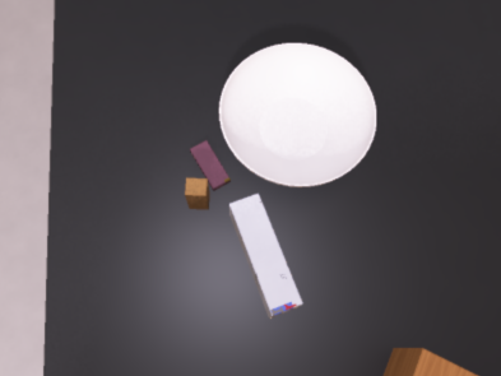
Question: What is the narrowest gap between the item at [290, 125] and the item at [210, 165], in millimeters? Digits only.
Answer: 26

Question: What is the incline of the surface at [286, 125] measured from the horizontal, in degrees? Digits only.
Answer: 0

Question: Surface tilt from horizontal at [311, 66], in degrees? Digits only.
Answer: 46

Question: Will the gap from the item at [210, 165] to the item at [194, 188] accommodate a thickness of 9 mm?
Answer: no

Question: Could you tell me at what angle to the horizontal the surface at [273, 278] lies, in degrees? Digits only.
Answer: 0

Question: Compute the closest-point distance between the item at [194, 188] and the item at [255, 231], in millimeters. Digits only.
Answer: 22

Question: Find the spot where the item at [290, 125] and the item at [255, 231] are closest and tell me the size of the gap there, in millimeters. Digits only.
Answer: 16

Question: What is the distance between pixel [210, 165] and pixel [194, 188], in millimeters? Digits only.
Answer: 59

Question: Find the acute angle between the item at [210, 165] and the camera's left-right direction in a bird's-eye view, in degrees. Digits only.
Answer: 59

